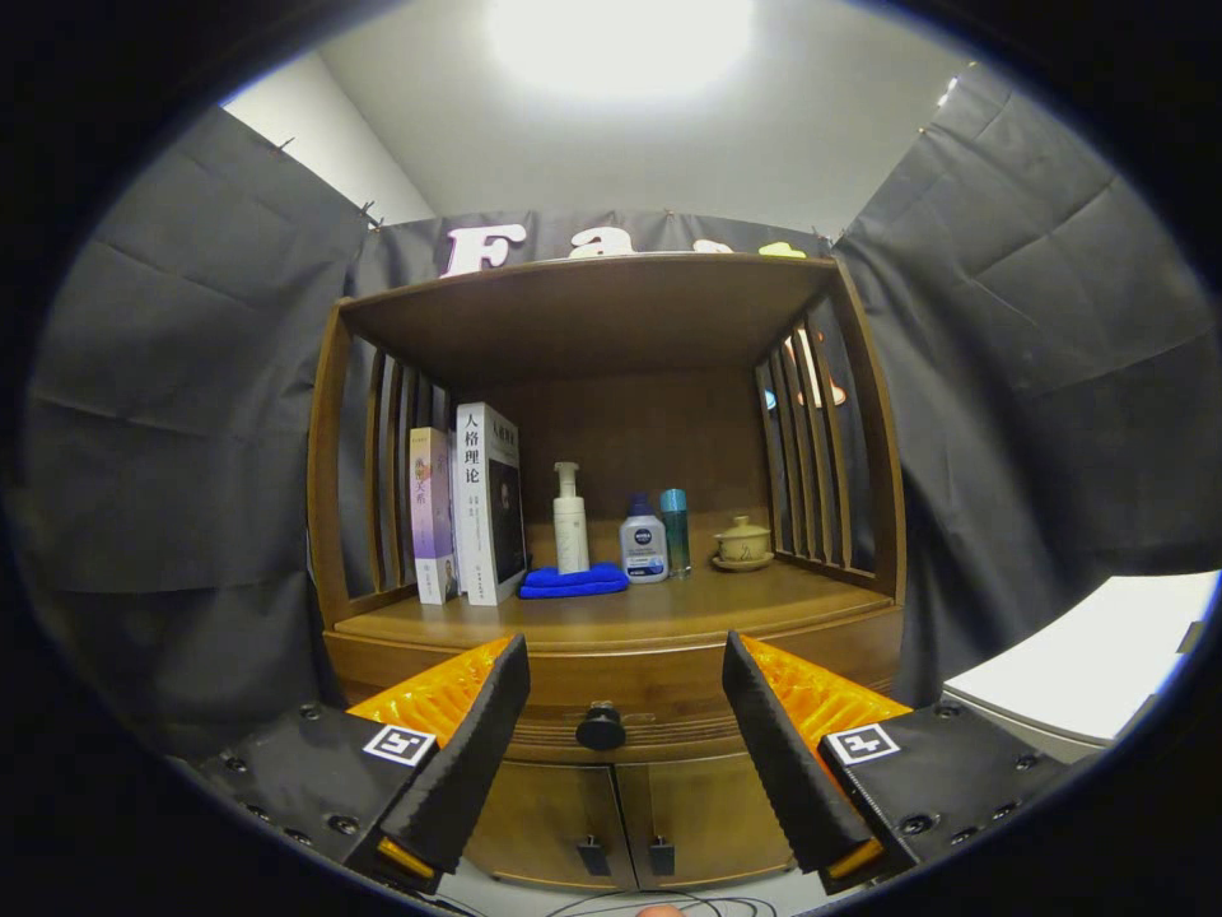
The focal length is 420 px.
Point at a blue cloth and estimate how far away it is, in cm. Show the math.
Location: (549, 583)
Edge pixels: (523, 585), (625, 575)
Span in the image = sqrt((625 - 523)**2 + (585 - 575)**2) = 102 px
Real span ~ 12.8 cm
Distance from the camera = focal length * real span / span in the image = 420 * 12.8 / 102 = 52.7 cm
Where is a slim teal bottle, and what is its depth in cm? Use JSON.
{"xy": [672, 501], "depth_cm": 57.3}
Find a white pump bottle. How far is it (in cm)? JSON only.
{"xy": [570, 504], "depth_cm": 56.2}
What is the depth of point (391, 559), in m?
0.457
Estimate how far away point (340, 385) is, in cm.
35.7
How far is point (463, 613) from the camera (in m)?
0.400
